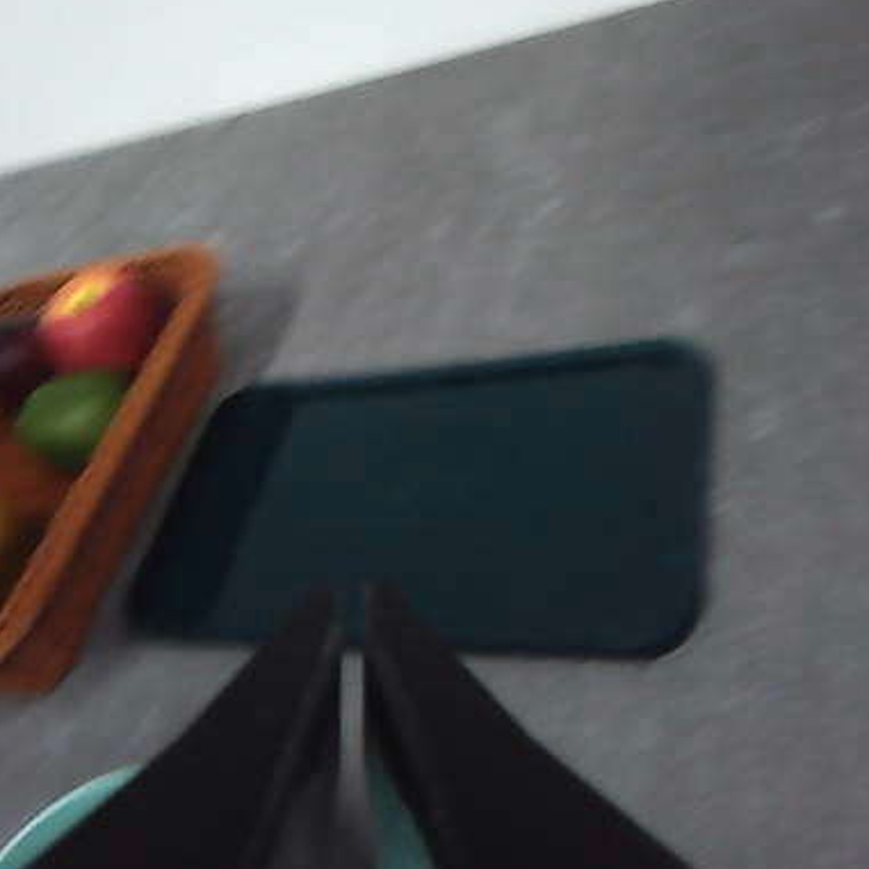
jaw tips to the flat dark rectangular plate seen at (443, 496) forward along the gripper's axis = 12.1 inches
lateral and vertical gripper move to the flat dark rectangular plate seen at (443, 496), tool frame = 1.7 inches right / 5.9 inches down
